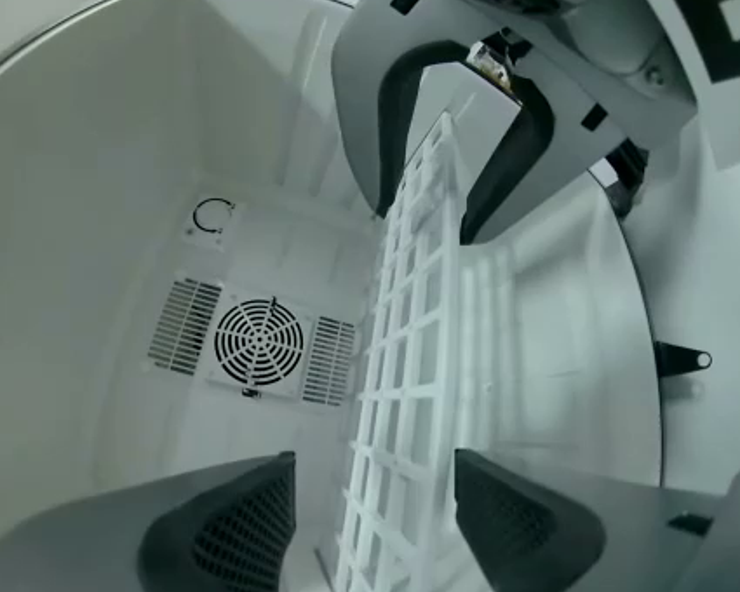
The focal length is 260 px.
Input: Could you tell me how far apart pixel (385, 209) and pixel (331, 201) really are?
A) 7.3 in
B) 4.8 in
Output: A)
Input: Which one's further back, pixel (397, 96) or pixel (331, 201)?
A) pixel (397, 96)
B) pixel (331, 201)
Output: B)
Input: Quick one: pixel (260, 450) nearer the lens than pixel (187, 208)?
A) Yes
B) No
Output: A)
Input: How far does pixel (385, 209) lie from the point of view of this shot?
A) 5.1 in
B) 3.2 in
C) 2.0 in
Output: A)
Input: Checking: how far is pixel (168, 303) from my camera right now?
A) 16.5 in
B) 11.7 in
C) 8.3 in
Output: C)
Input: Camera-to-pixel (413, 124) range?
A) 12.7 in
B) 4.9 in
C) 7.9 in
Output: C)
